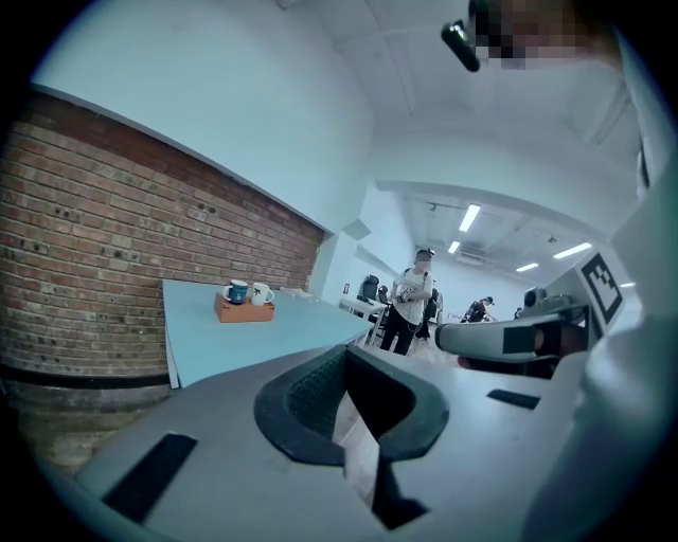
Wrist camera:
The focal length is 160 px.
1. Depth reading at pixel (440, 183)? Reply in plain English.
The camera is 1.20 m from pixel (440, 183).
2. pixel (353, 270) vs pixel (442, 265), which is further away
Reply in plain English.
My answer is pixel (442, 265).
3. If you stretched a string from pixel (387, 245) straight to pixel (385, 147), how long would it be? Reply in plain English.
They're about 1.74 m apart.
